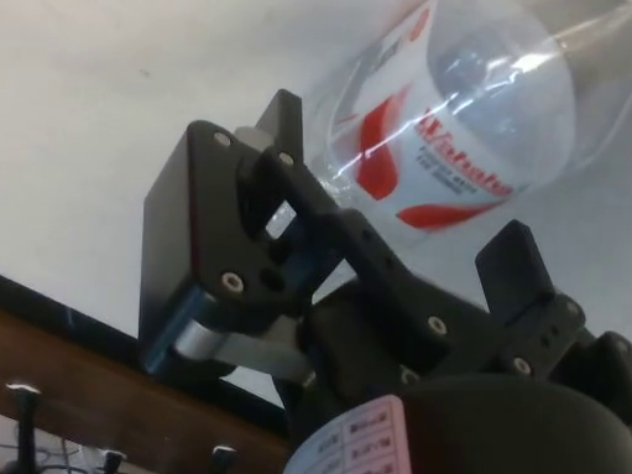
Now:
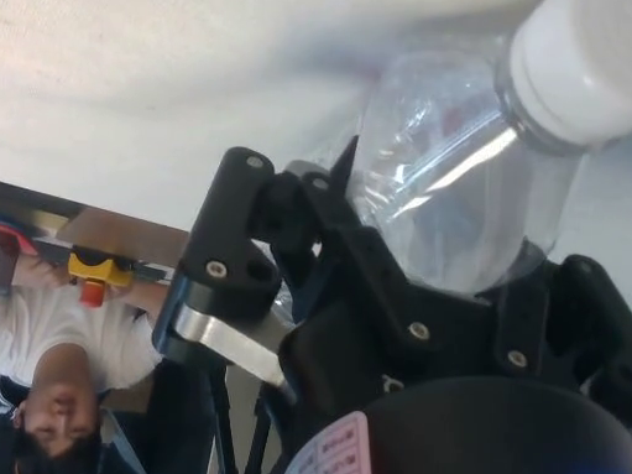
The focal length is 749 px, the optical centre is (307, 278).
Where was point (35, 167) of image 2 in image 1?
out of view
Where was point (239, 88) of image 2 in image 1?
[261, 47]
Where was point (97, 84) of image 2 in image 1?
[99, 33]
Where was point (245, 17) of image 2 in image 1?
out of view
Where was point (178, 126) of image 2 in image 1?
[158, 110]
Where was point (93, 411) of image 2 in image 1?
out of view
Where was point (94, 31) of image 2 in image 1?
out of view
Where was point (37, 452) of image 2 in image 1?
out of view
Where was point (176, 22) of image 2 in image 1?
out of view
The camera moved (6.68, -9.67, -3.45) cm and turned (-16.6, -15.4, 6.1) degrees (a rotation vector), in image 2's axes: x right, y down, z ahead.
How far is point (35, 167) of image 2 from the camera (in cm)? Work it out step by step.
In image 1: out of view, so can't triangulate
Depth by eye ≈ 47.9 cm
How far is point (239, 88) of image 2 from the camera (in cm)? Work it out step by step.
In image 1: (261, 47)
Lens distortion: small
Corrected for the turn = (261, 47) rotated by (16.6, 15.4, -6.1) degrees = (432, -234)
Disparity in y = -234 − 88 = -322 px
Pixels from centre = -234 − 278 = -512 px
Depth = (focal length × move down − pixels from centre × move ahead) ÷ disparity = (749 × (-9.67) − (-512) × (-3.45)) ÷ (-322) = (-7242.83 − 1766.4) ÷ (-322) = -9009.23 ÷ (-322) = 28.0 cm
